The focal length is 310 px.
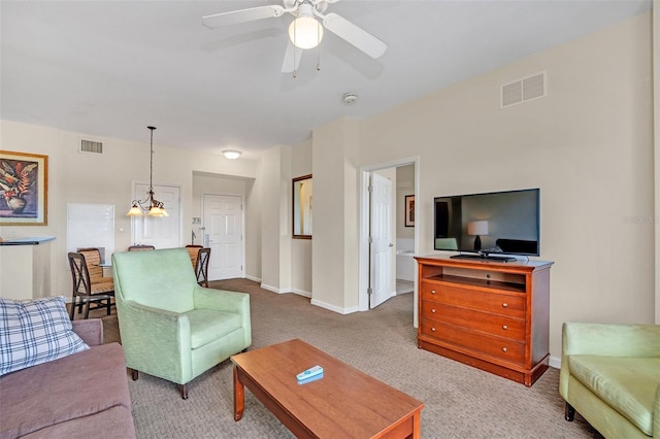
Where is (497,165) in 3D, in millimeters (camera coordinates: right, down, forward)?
(1619, -523, 2959)

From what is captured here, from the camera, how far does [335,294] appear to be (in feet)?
14.5

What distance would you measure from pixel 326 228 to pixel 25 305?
3.32 meters

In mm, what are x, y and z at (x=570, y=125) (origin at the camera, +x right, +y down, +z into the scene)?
(1990, -780, 2531)

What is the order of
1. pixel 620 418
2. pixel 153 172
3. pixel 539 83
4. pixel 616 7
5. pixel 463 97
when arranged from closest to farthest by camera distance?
pixel 620 418 < pixel 616 7 < pixel 539 83 < pixel 463 97 < pixel 153 172

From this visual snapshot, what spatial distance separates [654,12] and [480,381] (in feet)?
9.55

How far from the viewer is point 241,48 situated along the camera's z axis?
2.62 m

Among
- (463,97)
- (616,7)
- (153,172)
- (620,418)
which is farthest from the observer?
(153,172)

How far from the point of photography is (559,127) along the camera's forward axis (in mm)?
2588

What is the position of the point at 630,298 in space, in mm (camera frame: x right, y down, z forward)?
(2216, 582, 2258)

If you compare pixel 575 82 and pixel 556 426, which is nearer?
pixel 556 426

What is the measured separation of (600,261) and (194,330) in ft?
10.3

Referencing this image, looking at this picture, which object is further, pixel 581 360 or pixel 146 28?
pixel 146 28

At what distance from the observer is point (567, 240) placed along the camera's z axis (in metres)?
2.54

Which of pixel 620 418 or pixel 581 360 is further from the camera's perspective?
pixel 581 360

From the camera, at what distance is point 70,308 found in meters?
4.34

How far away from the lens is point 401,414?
1.32 meters

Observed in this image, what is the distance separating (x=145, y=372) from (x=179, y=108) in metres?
3.07

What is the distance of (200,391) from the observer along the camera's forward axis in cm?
226

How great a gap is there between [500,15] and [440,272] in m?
2.24

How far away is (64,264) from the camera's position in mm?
4801

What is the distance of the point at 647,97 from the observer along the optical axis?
86.7 inches

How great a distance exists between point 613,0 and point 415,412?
2.90m
